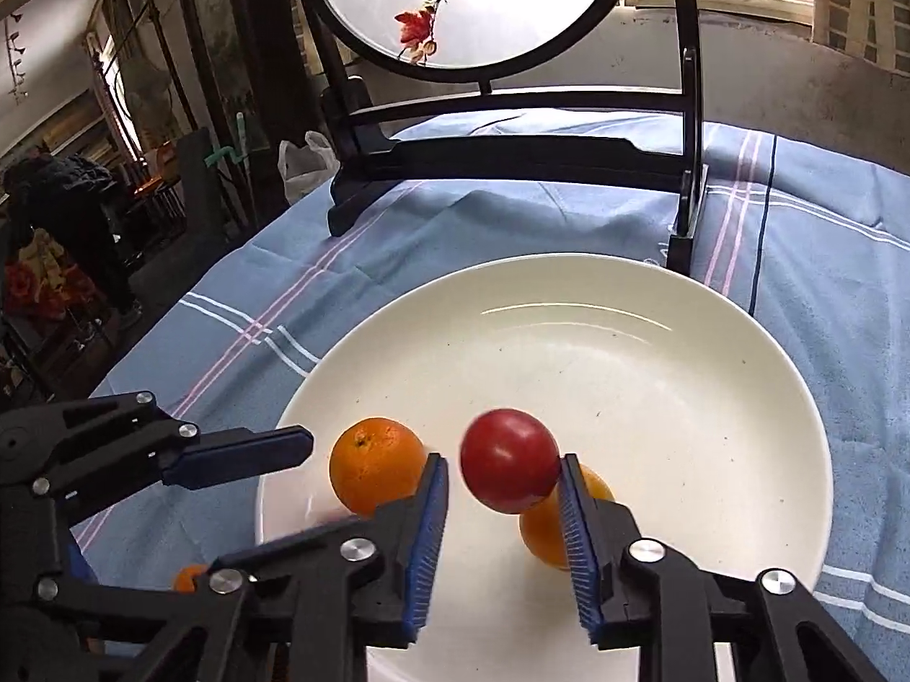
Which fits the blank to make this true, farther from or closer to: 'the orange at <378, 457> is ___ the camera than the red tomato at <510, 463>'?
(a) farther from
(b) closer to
(a)
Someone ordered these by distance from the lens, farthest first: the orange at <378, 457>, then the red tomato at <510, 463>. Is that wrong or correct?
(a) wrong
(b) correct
(b)
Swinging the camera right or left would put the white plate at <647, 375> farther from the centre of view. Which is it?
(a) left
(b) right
(a)
